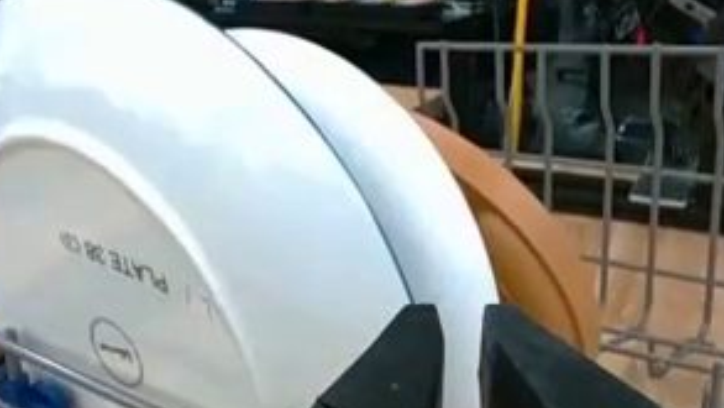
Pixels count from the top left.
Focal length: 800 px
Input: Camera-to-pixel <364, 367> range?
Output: 8.3 cm
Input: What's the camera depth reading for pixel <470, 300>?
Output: 20.8 cm
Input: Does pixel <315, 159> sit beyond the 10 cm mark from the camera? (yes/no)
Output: yes
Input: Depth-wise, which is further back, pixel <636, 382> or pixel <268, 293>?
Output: pixel <636, 382>
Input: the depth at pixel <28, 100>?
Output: 21.5 cm
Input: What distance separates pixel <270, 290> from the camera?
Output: 19.8 cm
